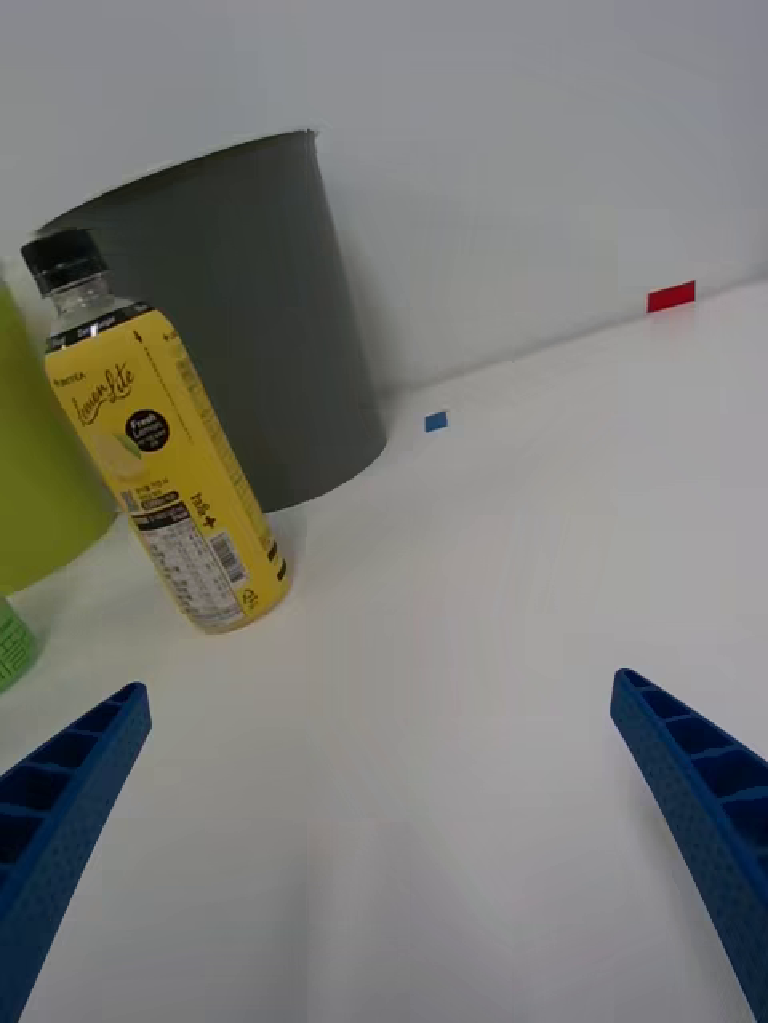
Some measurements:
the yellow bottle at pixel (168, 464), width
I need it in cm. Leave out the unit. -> 6.2
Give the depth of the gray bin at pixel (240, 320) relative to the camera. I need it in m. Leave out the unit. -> 0.399
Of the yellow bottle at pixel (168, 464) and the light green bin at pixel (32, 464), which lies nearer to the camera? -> yellow bottle
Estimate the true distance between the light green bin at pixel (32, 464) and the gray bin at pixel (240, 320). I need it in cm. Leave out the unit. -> 22.4
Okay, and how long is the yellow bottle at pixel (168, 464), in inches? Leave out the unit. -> 7.9
